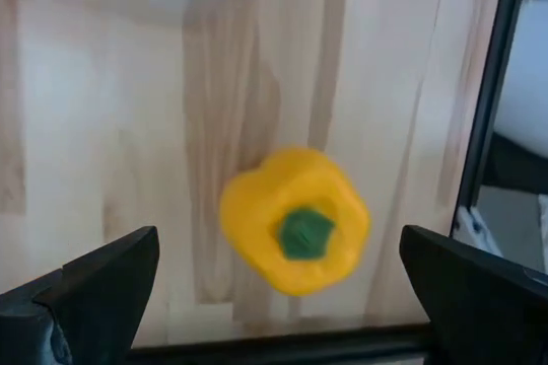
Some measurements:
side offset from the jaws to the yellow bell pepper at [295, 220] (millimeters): right: 13
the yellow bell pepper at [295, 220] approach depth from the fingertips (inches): 2.2
